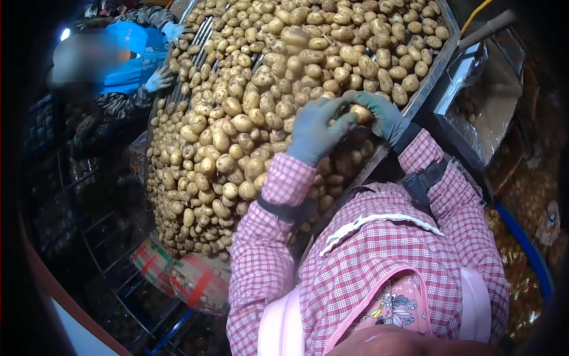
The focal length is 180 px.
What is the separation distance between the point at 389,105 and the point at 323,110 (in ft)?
0.466

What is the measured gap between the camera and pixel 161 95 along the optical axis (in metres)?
0.667

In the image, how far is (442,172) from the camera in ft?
0.879

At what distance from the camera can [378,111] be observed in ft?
1.010

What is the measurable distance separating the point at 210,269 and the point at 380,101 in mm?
951

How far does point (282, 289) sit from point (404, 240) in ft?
0.607

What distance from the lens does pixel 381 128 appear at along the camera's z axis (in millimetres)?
331

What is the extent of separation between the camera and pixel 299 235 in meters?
0.635

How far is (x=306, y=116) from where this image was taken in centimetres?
31.9

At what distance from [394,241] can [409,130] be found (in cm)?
23.6

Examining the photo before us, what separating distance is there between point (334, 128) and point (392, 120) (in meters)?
0.122

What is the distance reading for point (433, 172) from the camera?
10.88 inches

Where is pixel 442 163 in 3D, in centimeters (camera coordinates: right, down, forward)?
(29.0, -4.9, 26.8)

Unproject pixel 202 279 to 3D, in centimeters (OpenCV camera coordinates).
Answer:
(-44.0, 43.2, 71.5)

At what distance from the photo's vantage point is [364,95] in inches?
12.71

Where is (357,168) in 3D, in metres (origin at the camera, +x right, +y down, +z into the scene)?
(0.174, -0.056, 0.480)

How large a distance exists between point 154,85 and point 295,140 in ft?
2.551

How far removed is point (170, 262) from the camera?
94.4cm
